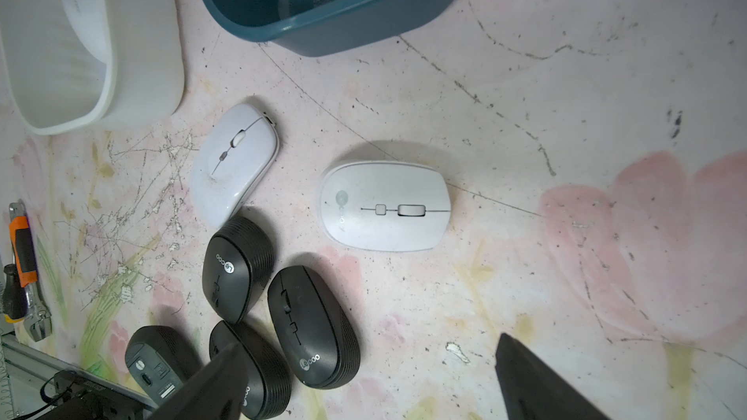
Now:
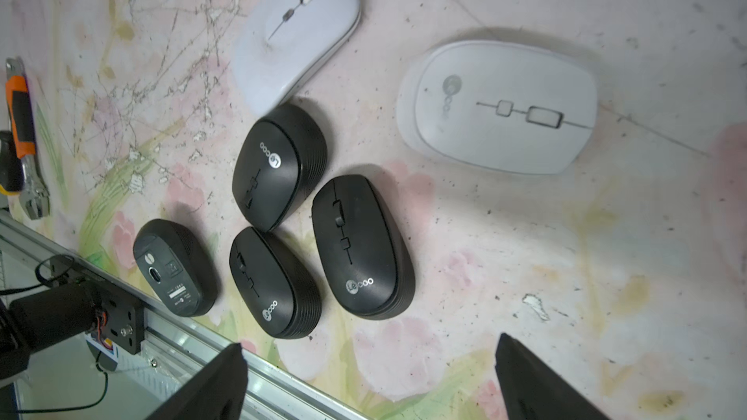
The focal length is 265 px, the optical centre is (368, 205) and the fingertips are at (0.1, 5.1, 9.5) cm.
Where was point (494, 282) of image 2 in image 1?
[421, 336]
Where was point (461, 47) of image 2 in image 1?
[344, 168]
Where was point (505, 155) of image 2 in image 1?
[392, 241]
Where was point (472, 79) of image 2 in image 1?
[354, 192]
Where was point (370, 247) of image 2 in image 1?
[314, 327]
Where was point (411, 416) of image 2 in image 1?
out of view
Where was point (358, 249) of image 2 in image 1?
[304, 331]
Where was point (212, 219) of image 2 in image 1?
[192, 316]
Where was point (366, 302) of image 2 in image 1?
[318, 376]
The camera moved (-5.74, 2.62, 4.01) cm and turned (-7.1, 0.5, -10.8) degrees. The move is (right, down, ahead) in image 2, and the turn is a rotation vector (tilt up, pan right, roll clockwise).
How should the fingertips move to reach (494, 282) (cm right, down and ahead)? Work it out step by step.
In image 1: (421, 336)
Lens distortion: small
With the camera's turn undone = (421, 336) rotated by (7.1, -0.5, 10.8) degrees = (395, 304)
Disparity in x = 395 - 494 = -99 px
Pixels from centre = 395 - 368 = 27 px
Depth = (focal length × move right - pixels from centre × move ahead) / disparity = (265 × (-5.74) - 27 × 4.01) / (-99) = (-1521.1 - 108.27) / (-99) = -1629.37 / (-99) = 16.5 cm
Right of the camera ≈ 7.8 cm
Down from the camera ≈ 4.5 cm
Offset = (right, down, depth) - fingertips = (7.8, 4.5, 16.5) - (0.1, 5.1, 9.5) = (7.7, -0.6, 7.0) cm
Between the fingers? no
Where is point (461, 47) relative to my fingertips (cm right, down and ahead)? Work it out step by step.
In image 1: (344, 168)
Lens distortion: small
With the camera's turn undone = (344, 168) rotated by (7.1, -0.5, 10.8) degrees = (352, 130)
Disparity in x = 352 - 461 = -109 px
Pixels from centre = 352 - 368 = -16 px
Depth = (focal length × move right - pixels from centre × move ahead) / disparity = (265 × (-5.74) - (-16) × 4.01) / (-109) = (-1521.1 - (-64.16)) / (-109) = -1456.94 / (-109) = 13.4 cm
Right of the camera ≈ 4.7 cm
Down from the camera ≈ -7.5 cm
Offset = (right, down, depth) - fingertips = (4.7, -7.5, 13.4) - (0.1, 5.1, 9.5) = (4.6, -12.6, 3.9) cm
Between the fingers? no
